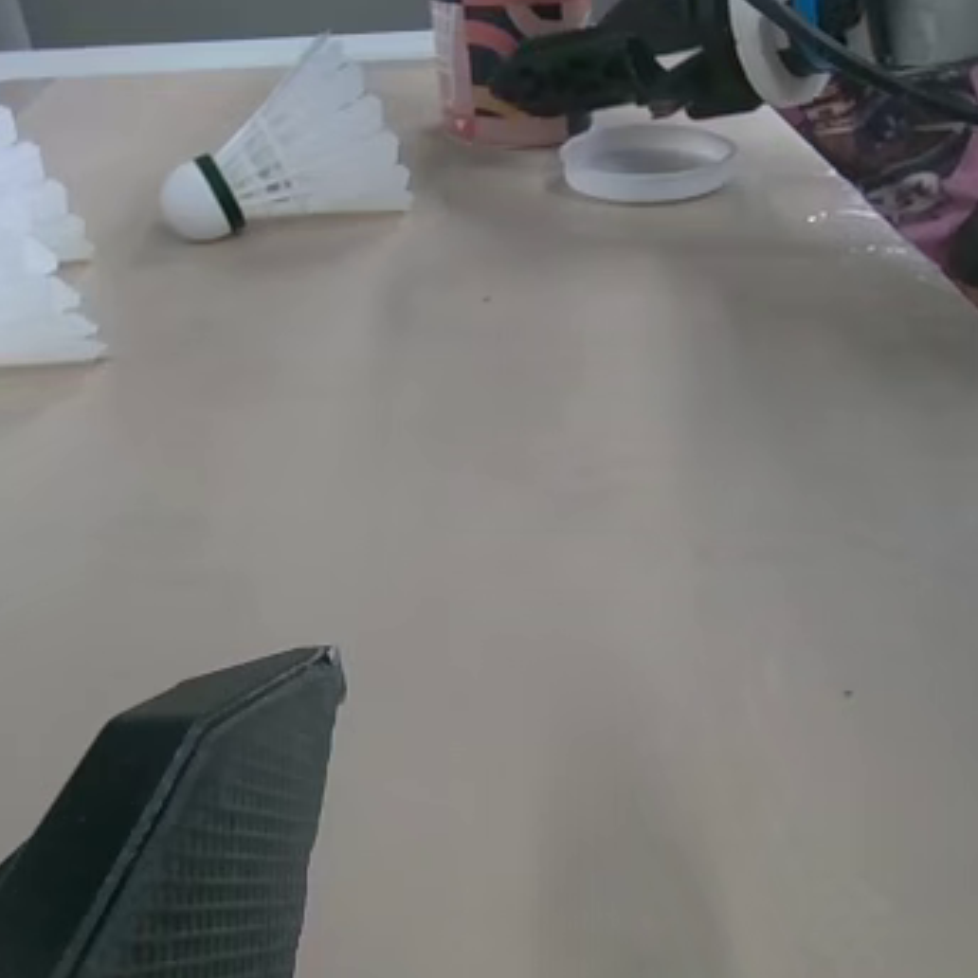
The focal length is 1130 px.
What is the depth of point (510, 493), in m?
0.255
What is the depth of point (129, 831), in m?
0.065
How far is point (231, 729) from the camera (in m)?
0.076
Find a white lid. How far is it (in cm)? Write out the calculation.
Location: (646, 163)
Edge pixels: (564, 163), (732, 163)
Size in pixels = 732 − 564 = 168 px
Actual size ≈ 6.6 cm
Distance = focal length × actual size / size in pixels = 1130 × 6.6 / 168 = 44.4 cm
